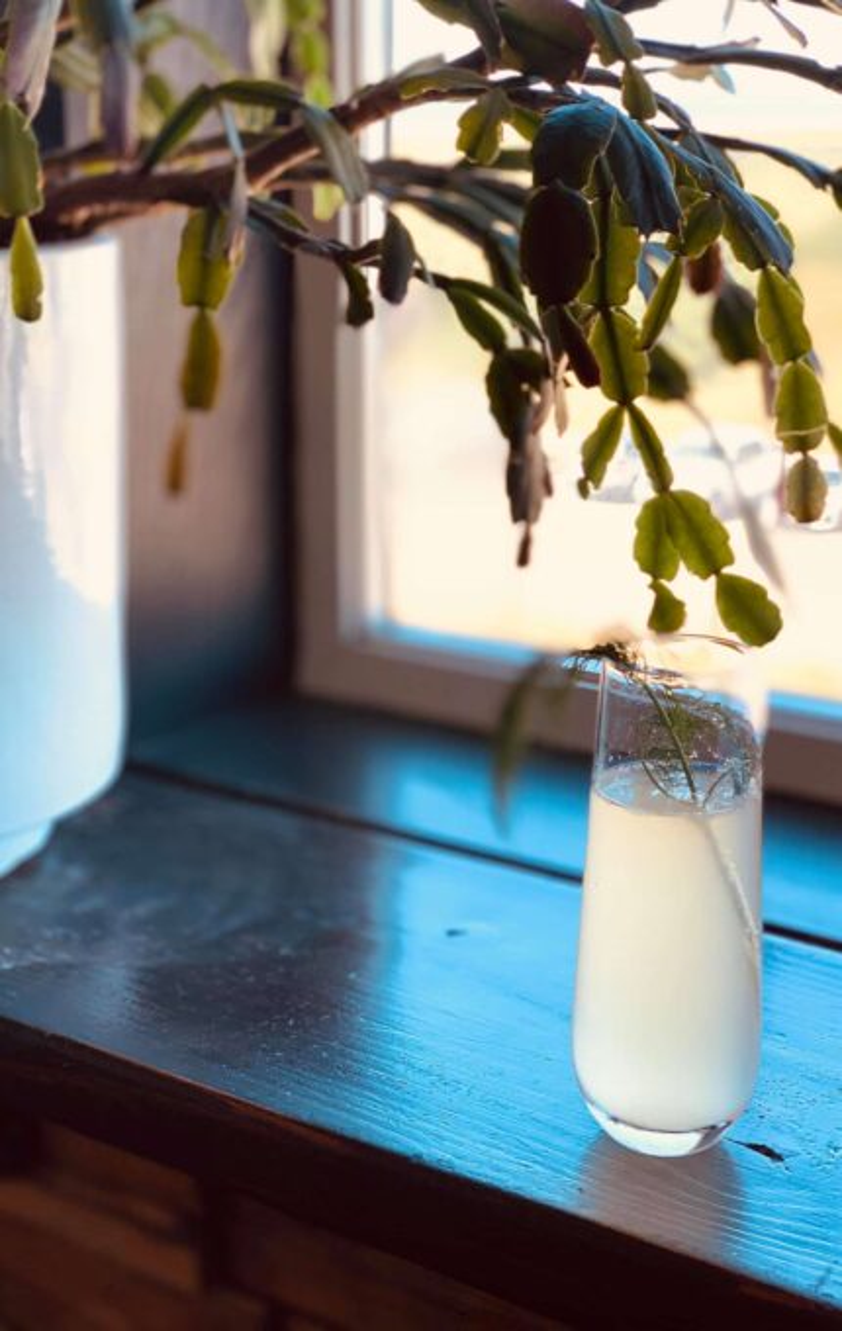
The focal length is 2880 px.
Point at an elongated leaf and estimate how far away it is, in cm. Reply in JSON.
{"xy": [208, 102], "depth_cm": 95.4}
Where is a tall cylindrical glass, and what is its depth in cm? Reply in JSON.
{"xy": [672, 897], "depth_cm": 86.4}
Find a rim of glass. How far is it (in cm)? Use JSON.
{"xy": [680, 666], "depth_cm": 88.7}
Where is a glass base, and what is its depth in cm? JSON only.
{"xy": [656, 1136], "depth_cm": 90.1}
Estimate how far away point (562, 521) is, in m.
1.250
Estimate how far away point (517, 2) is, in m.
0.867
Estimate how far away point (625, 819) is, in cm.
86.8
